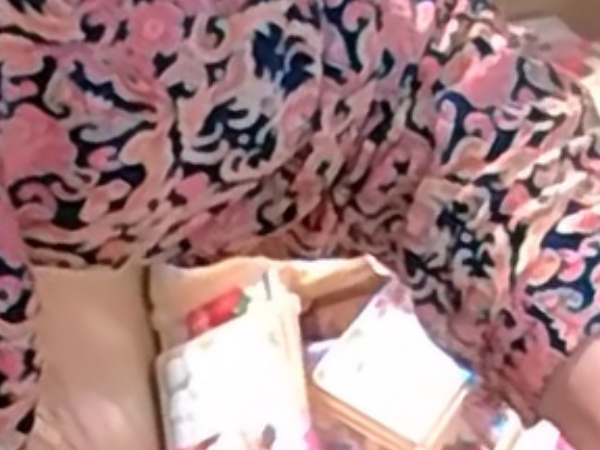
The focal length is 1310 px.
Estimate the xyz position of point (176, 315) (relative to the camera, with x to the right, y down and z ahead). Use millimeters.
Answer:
(-62, 46, 671)

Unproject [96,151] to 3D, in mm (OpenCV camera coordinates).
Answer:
(-39, -14, 259)

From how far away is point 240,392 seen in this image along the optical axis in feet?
2.00

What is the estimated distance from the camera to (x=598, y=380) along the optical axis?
282 millimetres

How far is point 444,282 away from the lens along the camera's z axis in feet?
1.07

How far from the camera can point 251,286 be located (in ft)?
2.18

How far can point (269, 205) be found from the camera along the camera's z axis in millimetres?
313

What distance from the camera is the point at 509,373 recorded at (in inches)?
12.27

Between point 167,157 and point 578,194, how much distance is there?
97 millimetres

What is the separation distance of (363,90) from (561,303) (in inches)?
2.62

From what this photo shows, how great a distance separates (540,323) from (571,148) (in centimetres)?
4.4

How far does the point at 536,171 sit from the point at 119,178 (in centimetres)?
9.8

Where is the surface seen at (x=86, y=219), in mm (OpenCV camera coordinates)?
(-44, -1, 277)

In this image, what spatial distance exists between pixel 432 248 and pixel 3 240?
108 millimetres

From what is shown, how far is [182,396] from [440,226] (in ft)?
1.11

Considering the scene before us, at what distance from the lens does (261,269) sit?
0.67 meters

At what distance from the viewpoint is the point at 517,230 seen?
30.1 centimetres

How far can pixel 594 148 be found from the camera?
311mm
